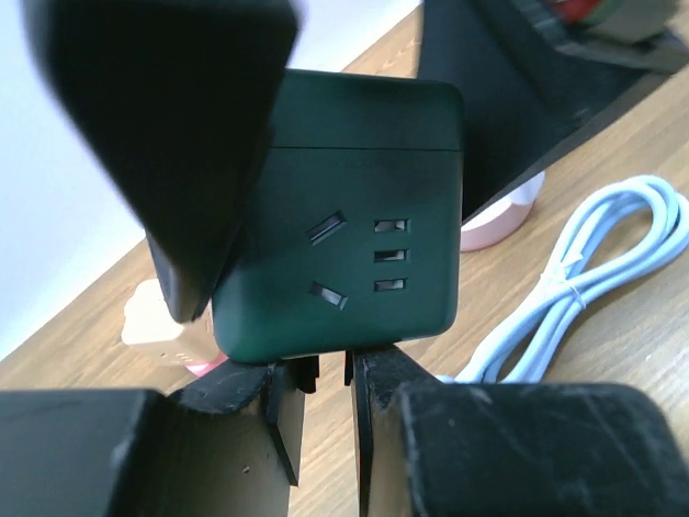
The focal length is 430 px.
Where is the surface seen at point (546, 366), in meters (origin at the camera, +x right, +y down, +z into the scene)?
(0.126, 0.067, 0.264)

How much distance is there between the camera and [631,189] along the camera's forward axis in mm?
254

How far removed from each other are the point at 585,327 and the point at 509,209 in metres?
0.09

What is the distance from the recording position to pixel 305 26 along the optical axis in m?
0.54

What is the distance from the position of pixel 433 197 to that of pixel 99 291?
0.60 m

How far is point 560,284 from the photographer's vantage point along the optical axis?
0.839 ft

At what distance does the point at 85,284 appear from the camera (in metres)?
0.62

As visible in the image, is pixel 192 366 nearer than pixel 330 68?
Yes

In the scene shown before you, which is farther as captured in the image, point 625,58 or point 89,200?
point 89,200

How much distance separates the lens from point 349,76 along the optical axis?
80 millimetres

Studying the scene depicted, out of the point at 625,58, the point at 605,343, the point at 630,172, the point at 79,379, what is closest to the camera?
the point at 625,58

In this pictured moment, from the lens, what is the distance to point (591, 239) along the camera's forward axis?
266mm

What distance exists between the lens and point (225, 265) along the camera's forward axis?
3.23 inches

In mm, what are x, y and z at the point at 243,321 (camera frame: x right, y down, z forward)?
(-20, 12, 83)

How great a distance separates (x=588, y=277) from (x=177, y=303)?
0.24 m

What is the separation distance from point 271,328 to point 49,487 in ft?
0.18

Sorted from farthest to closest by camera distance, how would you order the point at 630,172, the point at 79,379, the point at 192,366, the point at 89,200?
the point at 89,200, the point at 79,379, the point at 192,366, the point at 630,172

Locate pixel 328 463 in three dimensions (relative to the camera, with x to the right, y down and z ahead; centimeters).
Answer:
(-1.1, 14.1, 29.2)

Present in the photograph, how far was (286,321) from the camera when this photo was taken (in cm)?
8.5

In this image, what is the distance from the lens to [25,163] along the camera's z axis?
19.63 inches

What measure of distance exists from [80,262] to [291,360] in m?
0.62

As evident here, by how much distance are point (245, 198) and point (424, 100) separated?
0.04 metres

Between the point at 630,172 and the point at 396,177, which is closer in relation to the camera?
the point at 396,177
